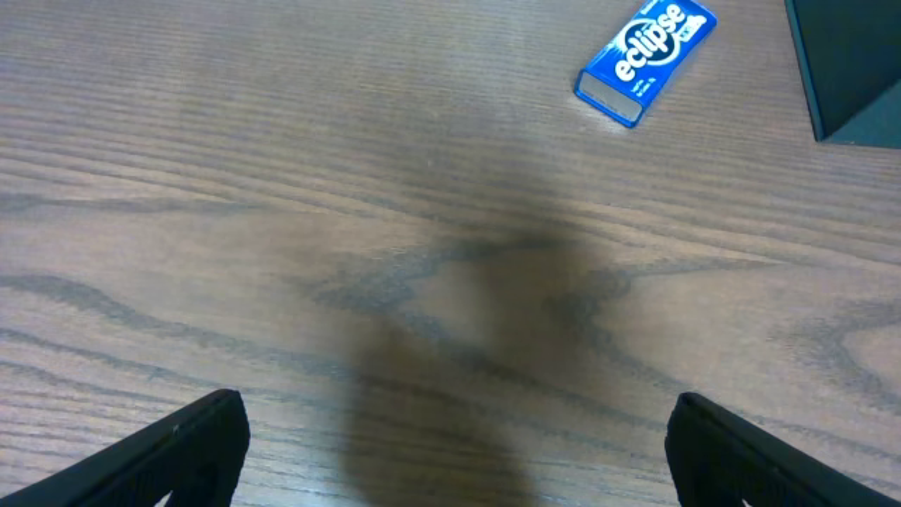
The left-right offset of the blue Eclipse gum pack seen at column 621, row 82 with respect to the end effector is 83 mm to the right.
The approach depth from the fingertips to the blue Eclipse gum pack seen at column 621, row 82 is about 170 mm.
